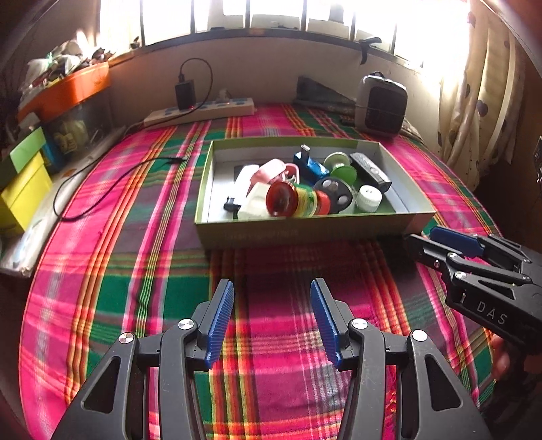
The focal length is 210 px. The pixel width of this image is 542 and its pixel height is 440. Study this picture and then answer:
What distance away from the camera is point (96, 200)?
0.218 m

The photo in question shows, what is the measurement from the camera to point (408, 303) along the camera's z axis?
14.6 cm

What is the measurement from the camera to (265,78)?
431 millimetres

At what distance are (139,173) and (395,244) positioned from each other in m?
0.342

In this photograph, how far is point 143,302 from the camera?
14.1cm

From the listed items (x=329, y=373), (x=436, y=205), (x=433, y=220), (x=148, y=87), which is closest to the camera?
(x=329, y=373)

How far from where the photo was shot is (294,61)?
1.309ft

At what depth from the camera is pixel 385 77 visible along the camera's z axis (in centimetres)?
42.0

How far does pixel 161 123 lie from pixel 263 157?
291 millimetres

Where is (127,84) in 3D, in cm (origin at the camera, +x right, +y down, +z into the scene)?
(-38.4, -39.3, 35.5)

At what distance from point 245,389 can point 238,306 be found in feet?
0.204

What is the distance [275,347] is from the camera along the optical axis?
0.416 ft

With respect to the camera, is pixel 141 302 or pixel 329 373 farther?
pixel 141 302

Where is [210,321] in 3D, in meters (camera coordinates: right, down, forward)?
(-0.025, 0.038, 0.079)

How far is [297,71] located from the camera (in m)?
0.422

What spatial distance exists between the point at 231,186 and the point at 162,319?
15.8 centimetres

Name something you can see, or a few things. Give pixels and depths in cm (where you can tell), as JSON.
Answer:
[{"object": "green cardboard box", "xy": [305, 227], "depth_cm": 16.4}, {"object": "black cable", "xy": [105, 194]}, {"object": "grey heater", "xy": [381, 102], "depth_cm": 31.7}, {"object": "power strip", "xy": [200, 112], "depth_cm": 37.8}, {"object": "green spool", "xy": [340, 166], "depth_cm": 21.3}, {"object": "white cap", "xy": [369, 198], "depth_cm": 20.1}]

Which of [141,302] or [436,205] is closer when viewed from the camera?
[141,302]
